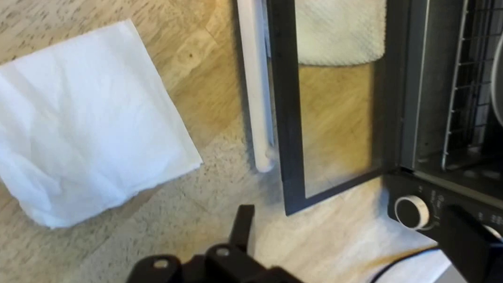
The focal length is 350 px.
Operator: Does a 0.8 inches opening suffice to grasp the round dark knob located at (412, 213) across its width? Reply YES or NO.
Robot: NO
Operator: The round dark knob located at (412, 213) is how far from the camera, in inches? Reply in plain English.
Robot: The round dark knob located at (412, 213) sits 16.6 inches from the camera.
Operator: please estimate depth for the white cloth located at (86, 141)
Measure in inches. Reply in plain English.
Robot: In camera coordinates, the white cloth located at (86, 141) has a depth of 11.7 inches.
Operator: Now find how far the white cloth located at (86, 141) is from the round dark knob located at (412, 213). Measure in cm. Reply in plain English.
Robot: A string stretched from the round dark knob located at (412, 213) to the white cloth located at (86, 141) would measure 35.7 centimeters.
